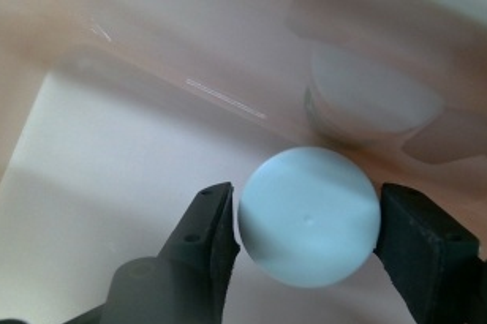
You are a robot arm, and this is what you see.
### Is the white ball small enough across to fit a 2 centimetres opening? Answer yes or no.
No

